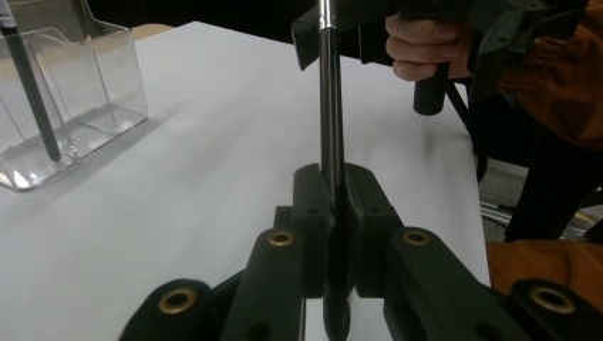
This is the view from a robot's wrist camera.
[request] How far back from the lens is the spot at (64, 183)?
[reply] Roughly 22.8 cm.
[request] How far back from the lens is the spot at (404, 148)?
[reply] Roughly 32.5 cm.
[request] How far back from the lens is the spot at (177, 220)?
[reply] Roughly 21.6 cm.
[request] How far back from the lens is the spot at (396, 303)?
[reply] Roughly 6.9 cm.
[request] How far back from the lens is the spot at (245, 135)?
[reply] Roughly 30.8 cm.
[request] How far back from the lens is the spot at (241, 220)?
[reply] Roughly 22.3 cm.
